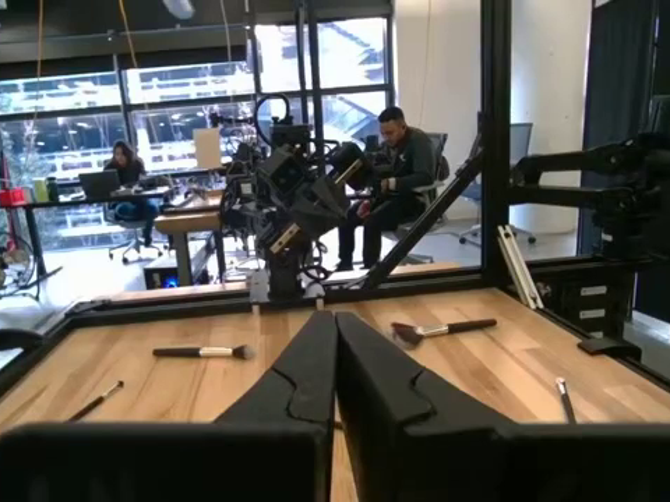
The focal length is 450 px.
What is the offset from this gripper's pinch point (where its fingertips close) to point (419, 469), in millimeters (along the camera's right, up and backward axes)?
(10, -6, 55)

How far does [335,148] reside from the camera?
632 mm

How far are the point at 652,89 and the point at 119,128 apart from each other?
4081 mm

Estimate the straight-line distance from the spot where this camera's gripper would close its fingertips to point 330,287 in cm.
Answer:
68.0

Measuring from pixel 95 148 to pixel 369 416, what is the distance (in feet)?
15.809

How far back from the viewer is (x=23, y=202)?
3.585 meters

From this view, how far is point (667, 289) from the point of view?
8.123 ft

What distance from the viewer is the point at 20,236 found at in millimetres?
3689

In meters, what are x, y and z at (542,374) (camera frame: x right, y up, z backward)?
(0.230, -0.139, -0.525)

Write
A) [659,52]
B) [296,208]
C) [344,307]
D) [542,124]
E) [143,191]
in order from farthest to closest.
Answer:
1. [542,124]
2. [143,191]
3. [659,52]
4. [344,307]
5. [296,208]

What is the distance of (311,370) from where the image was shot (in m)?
0.074

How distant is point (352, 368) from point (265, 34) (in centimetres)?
460.6

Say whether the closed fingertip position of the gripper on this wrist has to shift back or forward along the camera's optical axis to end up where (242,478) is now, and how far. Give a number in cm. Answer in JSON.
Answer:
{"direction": "back", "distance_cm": 7.4}

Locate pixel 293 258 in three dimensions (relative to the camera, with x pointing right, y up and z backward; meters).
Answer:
(-0.071, -0.013, -0.752)

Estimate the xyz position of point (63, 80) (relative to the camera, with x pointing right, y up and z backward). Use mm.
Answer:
(-2566, 1618, -4044)

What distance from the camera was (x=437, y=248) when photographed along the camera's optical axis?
11.530ft

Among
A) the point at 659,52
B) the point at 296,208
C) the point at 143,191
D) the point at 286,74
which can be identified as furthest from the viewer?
the point at 286,74

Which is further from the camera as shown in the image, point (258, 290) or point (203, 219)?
point (203, 219)

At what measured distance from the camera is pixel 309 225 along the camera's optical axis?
598 mm

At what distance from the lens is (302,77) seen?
4121 millimetres

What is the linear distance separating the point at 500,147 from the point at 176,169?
156.87 inches

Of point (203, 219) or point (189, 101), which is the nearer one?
point (203, 219)

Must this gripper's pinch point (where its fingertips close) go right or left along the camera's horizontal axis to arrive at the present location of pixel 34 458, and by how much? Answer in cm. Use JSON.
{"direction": "left", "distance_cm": 2.4}

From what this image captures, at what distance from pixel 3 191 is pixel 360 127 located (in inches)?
127.06

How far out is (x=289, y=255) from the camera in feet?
2.463

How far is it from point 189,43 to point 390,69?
190.1 cm

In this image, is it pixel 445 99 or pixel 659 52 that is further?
pixel 445 99
